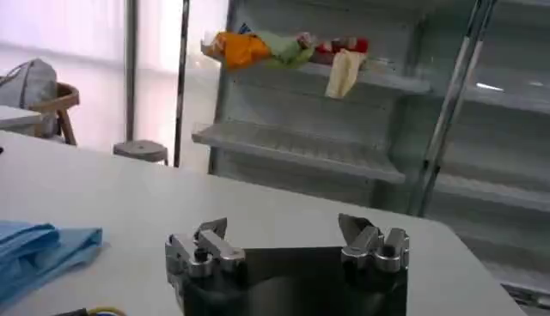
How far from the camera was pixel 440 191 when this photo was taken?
1.088 meters

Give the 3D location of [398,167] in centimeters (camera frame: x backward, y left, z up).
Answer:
(-125.7, -53.1, -1.9)

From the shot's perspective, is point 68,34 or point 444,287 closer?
point 444,287

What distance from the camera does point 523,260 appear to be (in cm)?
137.8

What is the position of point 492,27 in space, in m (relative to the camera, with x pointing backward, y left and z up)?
(-1.179, -0.898, 0.571)

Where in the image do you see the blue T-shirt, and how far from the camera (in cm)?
(39, 251), 34.6 cm

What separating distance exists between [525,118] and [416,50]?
24.01 inches

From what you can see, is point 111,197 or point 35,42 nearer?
point 111,197

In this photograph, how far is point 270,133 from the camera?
1426 millimetres

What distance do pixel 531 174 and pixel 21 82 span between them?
2673 mm

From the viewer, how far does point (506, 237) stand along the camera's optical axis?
143.1 cm

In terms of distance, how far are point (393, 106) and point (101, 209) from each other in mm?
1334

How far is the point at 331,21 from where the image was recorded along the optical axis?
136.6 centimetres

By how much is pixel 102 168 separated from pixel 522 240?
185.9 cm

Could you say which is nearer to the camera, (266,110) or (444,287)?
(444,287)

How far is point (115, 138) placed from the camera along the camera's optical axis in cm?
199.3

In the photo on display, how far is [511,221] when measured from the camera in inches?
56.07

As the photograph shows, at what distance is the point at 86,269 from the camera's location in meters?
0.336
